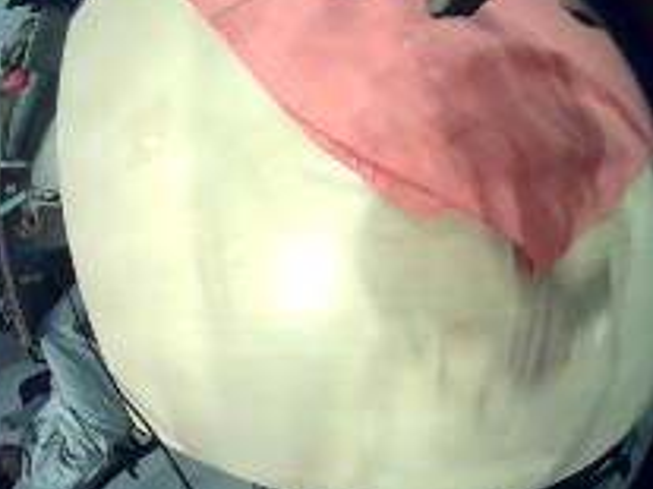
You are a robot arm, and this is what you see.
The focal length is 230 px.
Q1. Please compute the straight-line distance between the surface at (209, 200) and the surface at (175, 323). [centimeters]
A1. 10.4 centimeters

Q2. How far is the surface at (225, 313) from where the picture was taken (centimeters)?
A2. 13.8 centimeters

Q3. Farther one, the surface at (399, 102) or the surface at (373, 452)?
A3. the surface at (373, 452)

